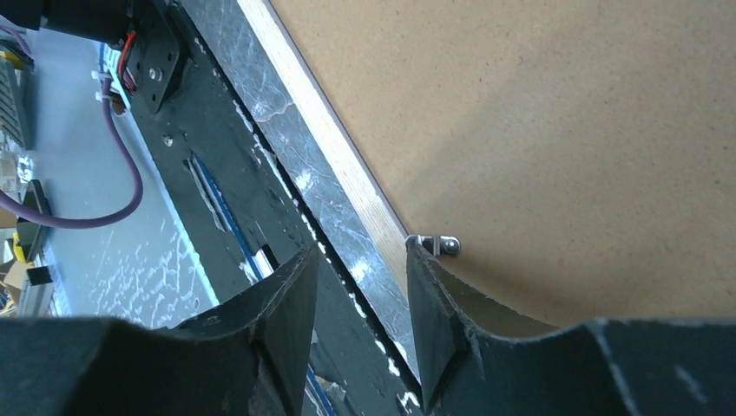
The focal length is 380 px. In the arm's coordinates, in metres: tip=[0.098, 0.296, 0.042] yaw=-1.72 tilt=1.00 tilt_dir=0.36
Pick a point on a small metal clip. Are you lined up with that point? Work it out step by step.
Small metal clip: at (439, 245)
Going straight down, the gripper lands at: (392, 244)
Offset right in the picture ≈ 0.022 m
Offset up in the picture ≈ 0.001 m
Picture right, in the arm's axes = (cos(yaw), sin(yaw)) = (cos(-1.72), sin(-1.72)) = (-0.149, -0.989)
Picture up, in the arm's axes = (-sin(yaw), cos(yaw)) = (0.989, -0.149)
Move = offset right × picture right + offset up × picture up = 0.022 × (-0.149, -0.989) + 0.001 × (0.989, -0.149) = (-0.002, -0.022) m
Goal = tip + move = (0.098, 0.296) + (-0.002, -0.022) = (0.096, 0.274) m
Length of the move = √((-0.002)² + (-0.022)²) = 0.022 m
Lined up (within 0.02 m)? 0.022 ≥ 0.02, so no
